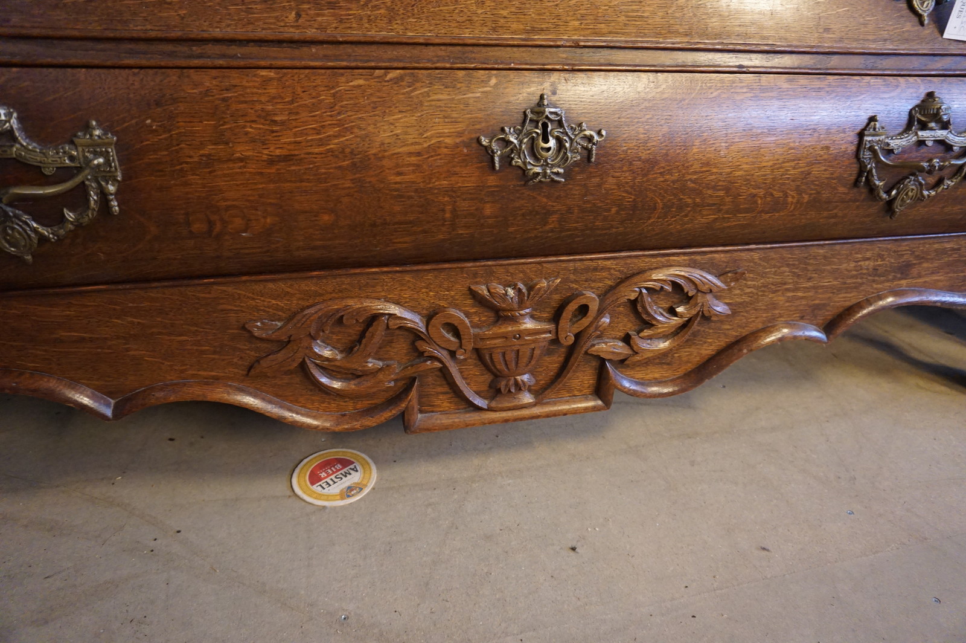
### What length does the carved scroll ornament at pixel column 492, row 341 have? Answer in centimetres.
51.8 centimetres.

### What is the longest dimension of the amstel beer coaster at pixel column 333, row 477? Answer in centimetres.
10.3 centimetres.

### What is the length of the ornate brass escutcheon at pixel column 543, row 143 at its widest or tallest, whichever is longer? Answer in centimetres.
12.0 centimetres.

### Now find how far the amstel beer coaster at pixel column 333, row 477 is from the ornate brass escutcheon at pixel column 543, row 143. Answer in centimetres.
48.0 centimetres.

